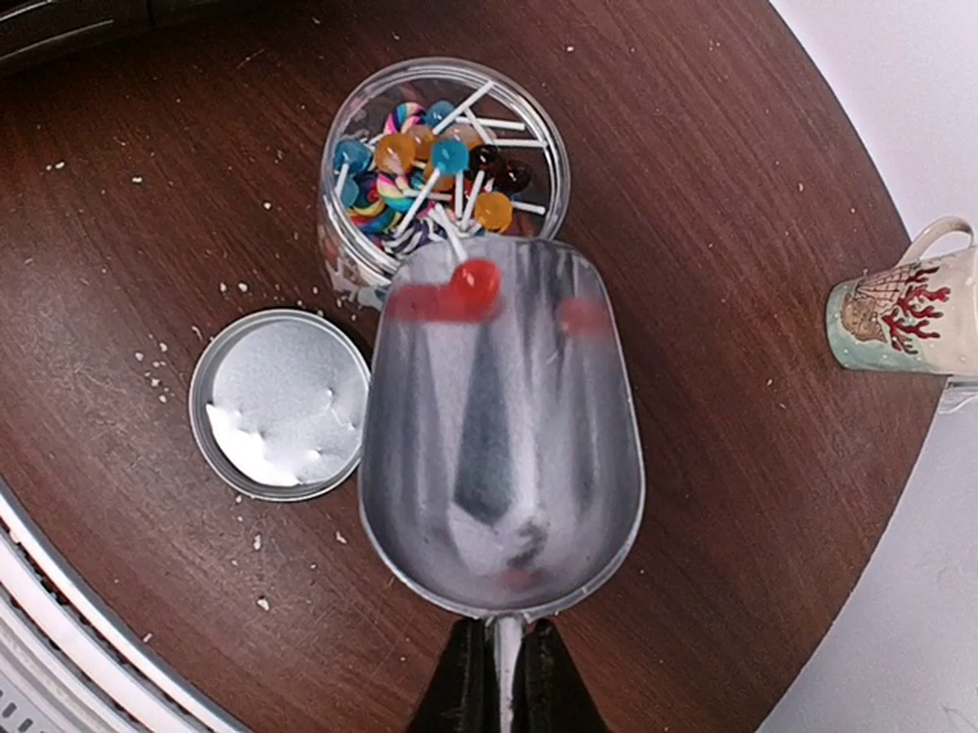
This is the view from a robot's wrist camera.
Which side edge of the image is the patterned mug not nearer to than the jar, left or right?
left
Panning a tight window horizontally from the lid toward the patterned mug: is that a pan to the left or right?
right
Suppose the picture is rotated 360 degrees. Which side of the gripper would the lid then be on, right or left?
left
